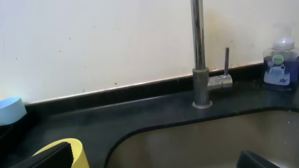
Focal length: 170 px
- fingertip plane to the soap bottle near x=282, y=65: 31.6 cm
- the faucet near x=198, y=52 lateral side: right
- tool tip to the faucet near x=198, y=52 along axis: 30.6 cm
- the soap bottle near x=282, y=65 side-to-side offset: right: 29.4 cm
